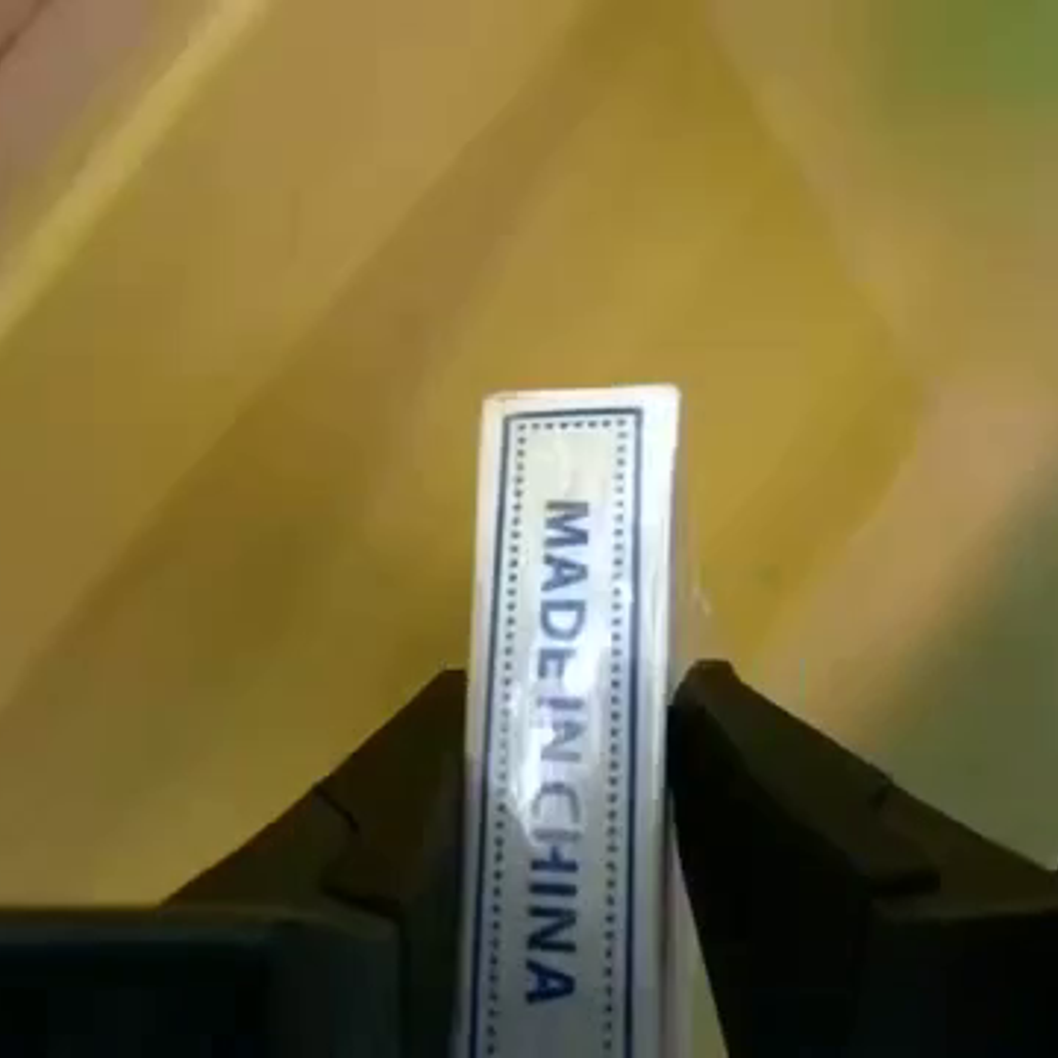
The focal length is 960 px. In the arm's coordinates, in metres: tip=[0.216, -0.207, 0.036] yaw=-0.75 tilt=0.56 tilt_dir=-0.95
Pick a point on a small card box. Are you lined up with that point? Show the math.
Small card box: pixel (577, 677)
Where the gripper would land: (376, 541)
Gap right in the image ≈ -0.012 m, ignoring height (the point only appears right of the landing spot because of the viewpoint)
Gap up in the image ≈ 0.019 m, ignoring height (the point only appears below the landing spot because of the viewpoint)
Image right, in the arm's axes = (cos(yaw), sin(yaw)) = (cos(-0.75), sin(-0.75)) = (0.732, -0.682)
Image up, in the arm's axes = (-sin(yaw), cos(yaw)) = (0.682, 0.732)
Move = gap right · image right + gap up · image up = -0.012 · (0.732, -0.682) + 0.019 · (0.682, 0.732) = (0.004, 0.022) m
Goal = tip + move = (0.216, -0.207) + (0.004, 0.022) = (0.220, -0.185) m
Length of the move = √(0.004² + 0.022²) = 0.022 m
Lined up (within 0.02 m)? 0.022 ≥ 0.02, so no
